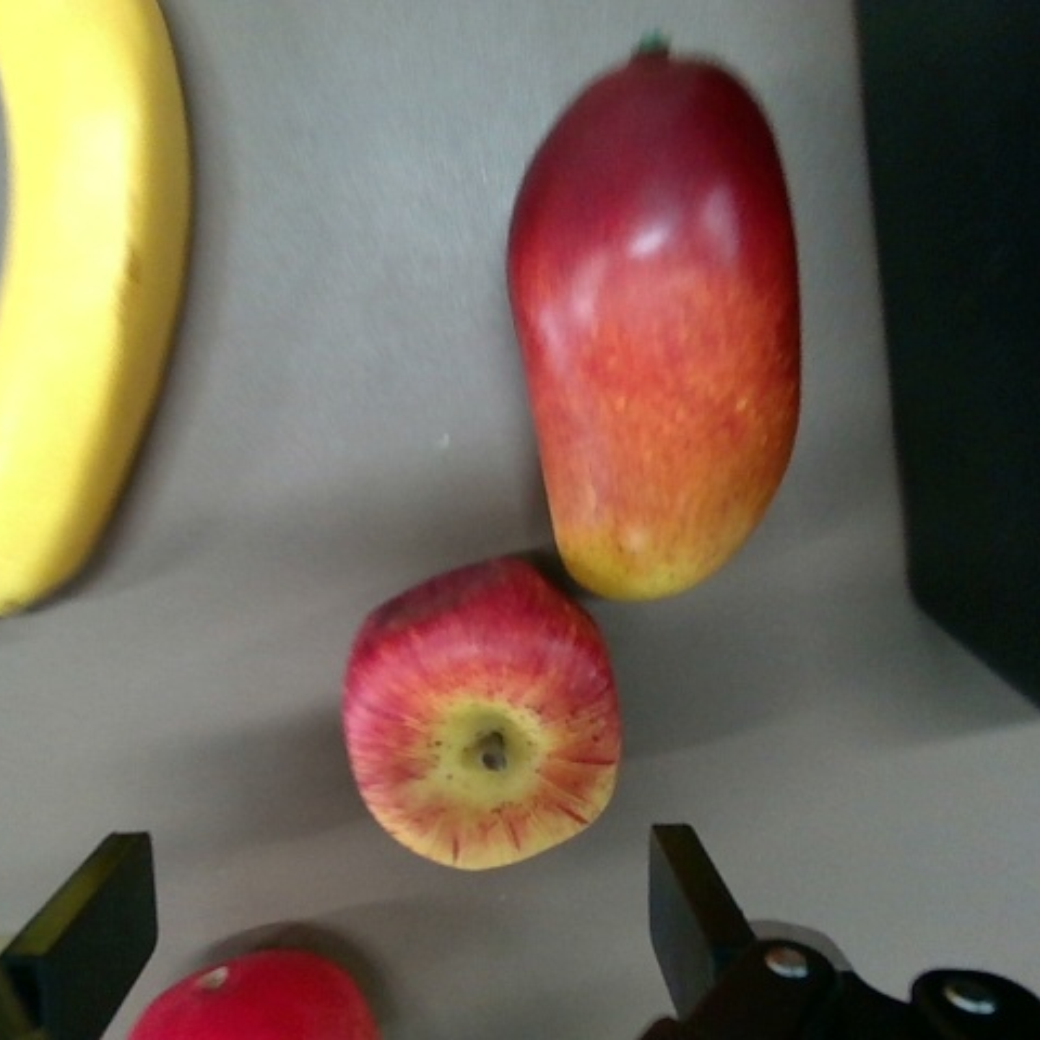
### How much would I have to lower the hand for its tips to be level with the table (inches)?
3.2 inches

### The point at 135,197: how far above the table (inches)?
1.3 inches

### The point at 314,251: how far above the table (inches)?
0.0 inches

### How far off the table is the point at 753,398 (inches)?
2.0 inches

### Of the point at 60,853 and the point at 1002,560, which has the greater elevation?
the point at 1002,560

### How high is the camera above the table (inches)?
9.0 inches

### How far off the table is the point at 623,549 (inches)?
1.7 inches

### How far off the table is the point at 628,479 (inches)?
1.9 inches

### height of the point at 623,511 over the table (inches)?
1.8 inches

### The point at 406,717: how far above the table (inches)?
2.3 inches

